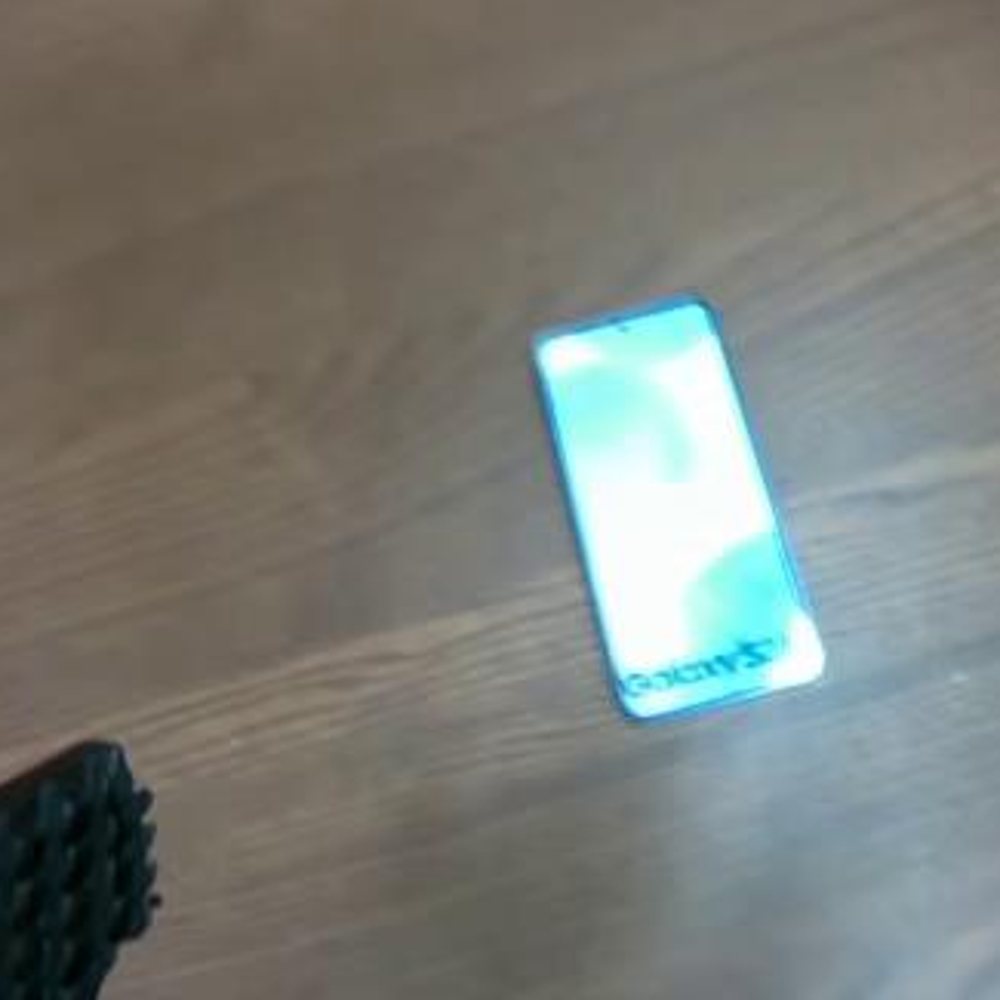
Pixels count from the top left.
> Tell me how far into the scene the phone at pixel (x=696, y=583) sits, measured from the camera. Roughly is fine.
38 centimeters.
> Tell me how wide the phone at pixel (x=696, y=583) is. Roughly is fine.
7 centimeters.
